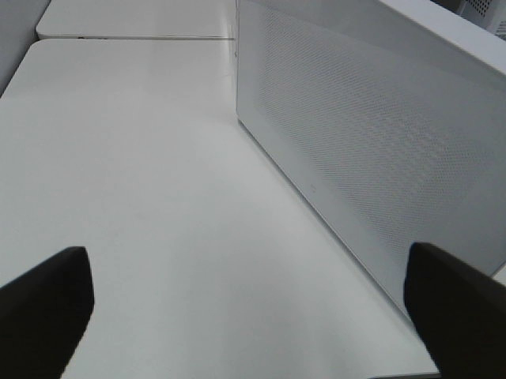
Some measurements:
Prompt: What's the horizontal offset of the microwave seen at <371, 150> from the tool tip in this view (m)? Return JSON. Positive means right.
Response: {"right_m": 0.101}

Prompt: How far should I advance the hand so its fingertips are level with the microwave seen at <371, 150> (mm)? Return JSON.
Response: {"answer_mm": 202}

